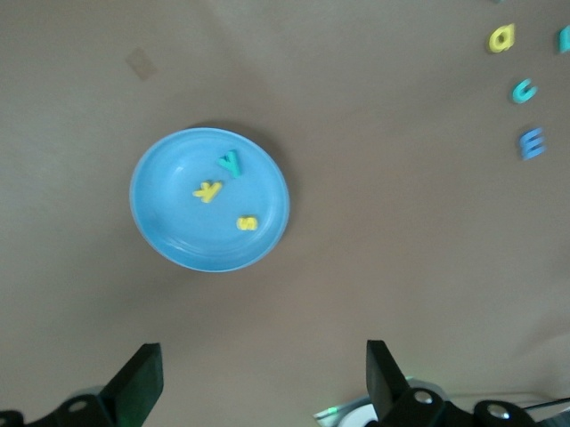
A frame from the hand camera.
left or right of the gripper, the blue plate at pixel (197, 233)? Left.
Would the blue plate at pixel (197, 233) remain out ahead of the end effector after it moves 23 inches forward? No.
